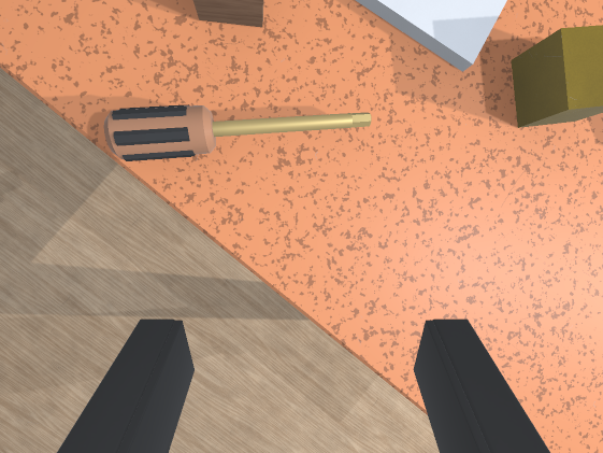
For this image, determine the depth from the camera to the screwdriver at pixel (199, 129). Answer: Depth: 15.8 cm.
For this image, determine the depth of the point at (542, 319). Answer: Depth: 20.5 cm.
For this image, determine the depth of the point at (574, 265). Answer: Depth: 20.7 cm.
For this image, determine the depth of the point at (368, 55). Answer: Depth: 19.0 cm.
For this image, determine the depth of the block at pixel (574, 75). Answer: Depth: 16.8 cm.
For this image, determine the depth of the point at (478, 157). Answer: Depth: 19.8 cm.
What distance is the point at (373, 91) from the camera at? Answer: Depth: 19.1 cm.
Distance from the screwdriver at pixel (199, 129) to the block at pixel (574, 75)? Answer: About 18.1 cm.
